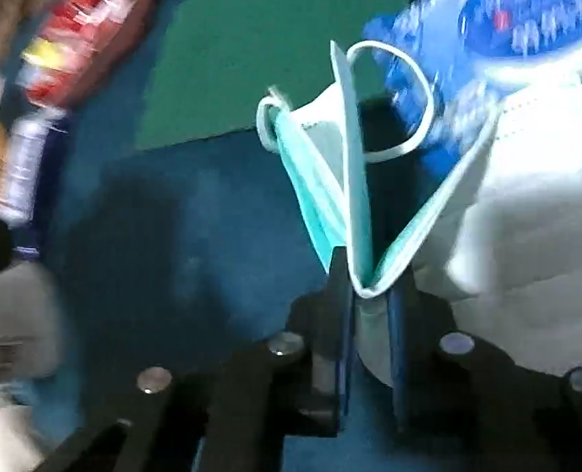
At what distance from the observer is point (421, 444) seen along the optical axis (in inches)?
5.18

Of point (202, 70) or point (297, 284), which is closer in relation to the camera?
point (297, 284)

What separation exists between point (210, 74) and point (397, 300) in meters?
0.15

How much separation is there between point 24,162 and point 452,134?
312mm

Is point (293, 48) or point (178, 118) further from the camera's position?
point (178, 118)

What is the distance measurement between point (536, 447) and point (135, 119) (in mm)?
251

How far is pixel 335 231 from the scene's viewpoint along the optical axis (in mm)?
123

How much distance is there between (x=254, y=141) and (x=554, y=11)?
133 millimetres

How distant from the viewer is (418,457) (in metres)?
0.13

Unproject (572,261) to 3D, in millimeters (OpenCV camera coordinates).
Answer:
(73, 10, 93)

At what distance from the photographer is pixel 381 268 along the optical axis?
0.357ft

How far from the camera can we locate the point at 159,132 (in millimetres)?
212

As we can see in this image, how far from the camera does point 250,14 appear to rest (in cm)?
19.3

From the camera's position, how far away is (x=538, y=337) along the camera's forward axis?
3.83 inches

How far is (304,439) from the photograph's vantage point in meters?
0.16

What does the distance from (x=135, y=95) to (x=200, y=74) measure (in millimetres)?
67

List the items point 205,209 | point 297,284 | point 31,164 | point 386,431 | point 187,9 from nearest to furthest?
point 386,431 < point 297,284 < point 205,209 < point 187,9 < point 31,164

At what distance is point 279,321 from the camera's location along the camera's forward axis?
0.546 feet

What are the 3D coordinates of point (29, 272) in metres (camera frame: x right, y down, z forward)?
(-0.196, 0.036, 0.271)

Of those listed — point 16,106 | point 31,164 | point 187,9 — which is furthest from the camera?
point 16,106

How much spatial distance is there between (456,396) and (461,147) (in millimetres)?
75

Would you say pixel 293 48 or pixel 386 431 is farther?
pixel 293 48

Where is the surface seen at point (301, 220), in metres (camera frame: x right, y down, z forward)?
(0.004, -0.006, 0.165)
